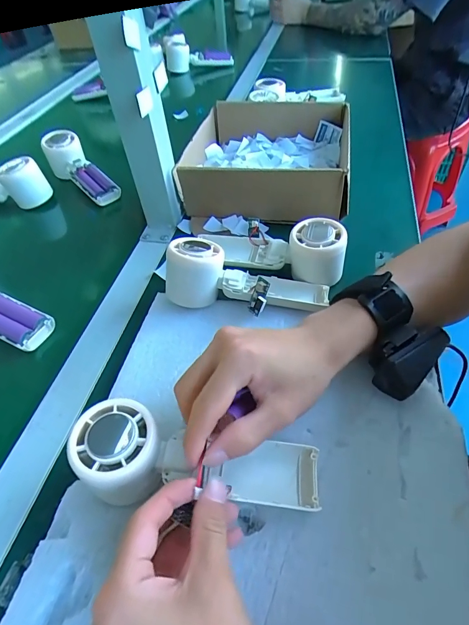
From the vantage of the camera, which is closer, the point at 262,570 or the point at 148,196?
the point at 262,570

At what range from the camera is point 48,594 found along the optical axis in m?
0.231

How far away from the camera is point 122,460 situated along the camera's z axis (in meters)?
0.231

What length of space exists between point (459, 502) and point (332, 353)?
12.7cm

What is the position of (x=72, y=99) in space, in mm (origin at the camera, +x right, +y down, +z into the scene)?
(-367, -482, 839)

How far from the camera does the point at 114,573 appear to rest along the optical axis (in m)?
0.174

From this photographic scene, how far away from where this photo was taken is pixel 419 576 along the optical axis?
8.80 inches

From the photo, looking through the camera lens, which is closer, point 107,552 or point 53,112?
point 107,552

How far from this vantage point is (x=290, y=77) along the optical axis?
1122mm

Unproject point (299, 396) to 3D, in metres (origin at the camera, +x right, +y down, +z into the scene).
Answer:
(0.041, 0.054, 0.237)

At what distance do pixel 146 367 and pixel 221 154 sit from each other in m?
0.373

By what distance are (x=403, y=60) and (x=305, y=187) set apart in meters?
1.308

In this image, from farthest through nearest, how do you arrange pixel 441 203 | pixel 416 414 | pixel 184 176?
pixel 441 203
pixel 184 176
pixel 416 414

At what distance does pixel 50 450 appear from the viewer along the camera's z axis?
30.1cm

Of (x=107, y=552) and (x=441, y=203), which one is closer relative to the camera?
(x=107, y=552)

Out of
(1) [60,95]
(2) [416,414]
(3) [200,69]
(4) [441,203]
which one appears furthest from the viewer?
(4) [441,203]

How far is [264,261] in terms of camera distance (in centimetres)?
39.2

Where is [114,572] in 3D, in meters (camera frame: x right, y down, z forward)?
(-0.057, 0.123, 0.175)

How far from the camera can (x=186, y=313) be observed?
0.373 m

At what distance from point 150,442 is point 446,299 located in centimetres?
28.0

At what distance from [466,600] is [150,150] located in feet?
1.503

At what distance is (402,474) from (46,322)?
352 millimetres

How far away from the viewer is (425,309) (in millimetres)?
340
